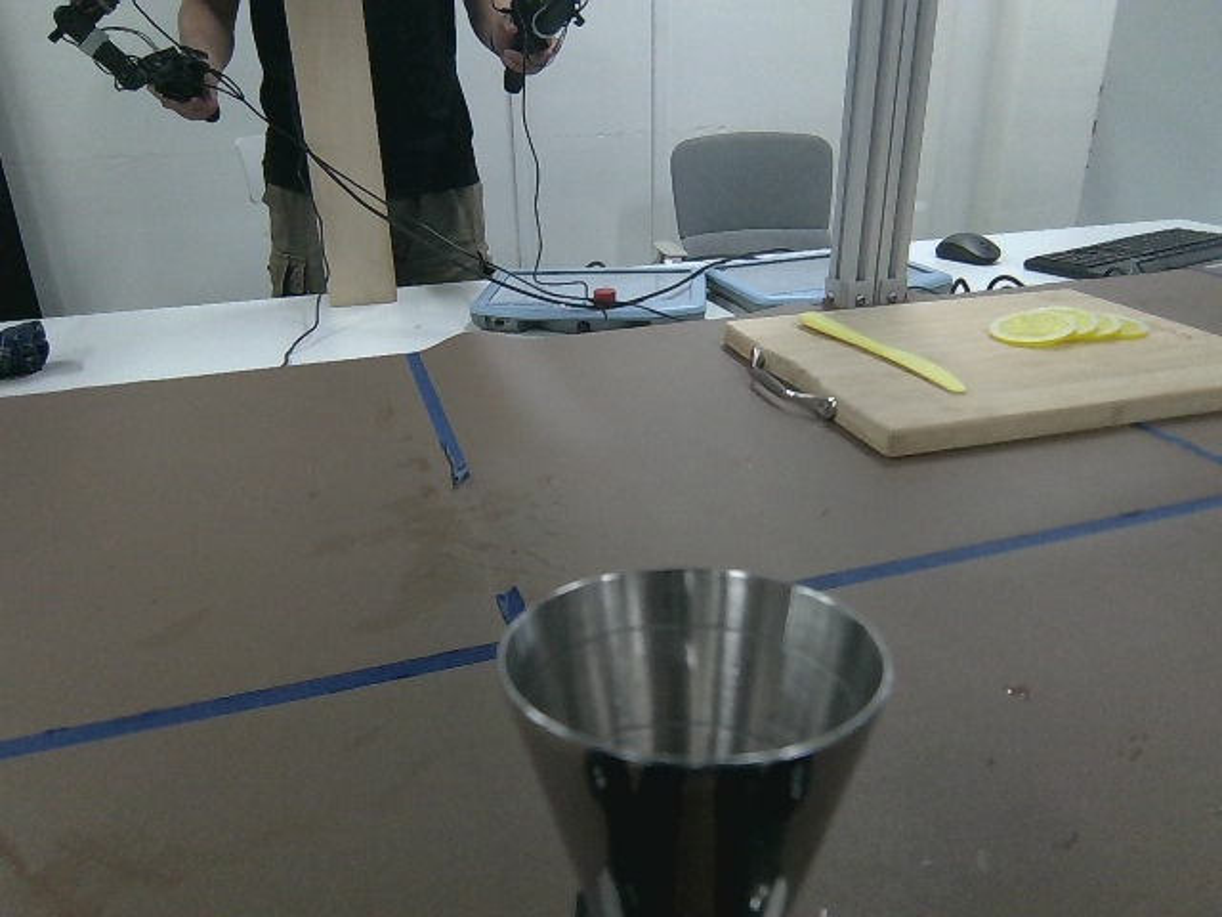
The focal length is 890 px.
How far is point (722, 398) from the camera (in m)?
0.591
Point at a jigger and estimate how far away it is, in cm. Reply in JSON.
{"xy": [697, 707], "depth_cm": 17.0}
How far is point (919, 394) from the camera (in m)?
0.541
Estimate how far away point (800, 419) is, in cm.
55.7
